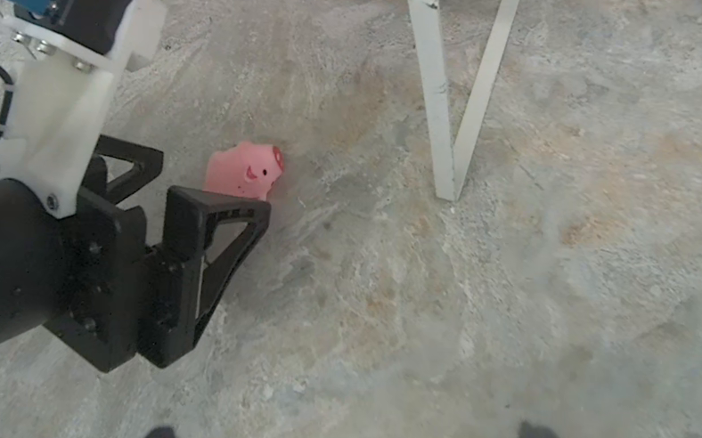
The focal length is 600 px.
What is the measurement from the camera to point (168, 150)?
1.322 feet

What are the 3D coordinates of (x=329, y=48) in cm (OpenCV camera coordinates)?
(-1.6, -11.5, 41.7)

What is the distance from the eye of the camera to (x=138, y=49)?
0.23 meters

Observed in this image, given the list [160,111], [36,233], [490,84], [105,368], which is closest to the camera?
[36,233]

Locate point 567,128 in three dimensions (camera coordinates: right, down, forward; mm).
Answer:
(129, -52, 352)

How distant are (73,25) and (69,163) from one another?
4.9 centimetres

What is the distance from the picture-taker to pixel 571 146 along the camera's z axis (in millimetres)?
346

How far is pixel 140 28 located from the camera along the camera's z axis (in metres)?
0.23

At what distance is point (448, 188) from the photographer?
0.33 metres

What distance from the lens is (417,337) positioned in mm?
316

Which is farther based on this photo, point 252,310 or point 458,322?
point 252,310

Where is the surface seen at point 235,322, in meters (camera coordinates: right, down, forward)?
(-0.063, 0.050, 0.339)

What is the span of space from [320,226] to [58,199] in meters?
0.16

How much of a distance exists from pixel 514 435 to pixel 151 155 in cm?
23.1

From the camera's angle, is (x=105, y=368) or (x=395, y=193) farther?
(x=395, y=193)

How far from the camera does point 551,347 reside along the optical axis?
30.2 cm

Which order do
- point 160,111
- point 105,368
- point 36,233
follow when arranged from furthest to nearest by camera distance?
point 160,111 → point 105,368 → point 36,233

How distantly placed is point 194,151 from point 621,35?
0.948 feet

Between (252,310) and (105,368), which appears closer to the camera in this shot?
(105,368)

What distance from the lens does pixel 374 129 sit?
379 millimetres

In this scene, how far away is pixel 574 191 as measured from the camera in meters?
0.33

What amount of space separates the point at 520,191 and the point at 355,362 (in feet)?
0.41

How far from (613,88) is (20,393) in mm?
377
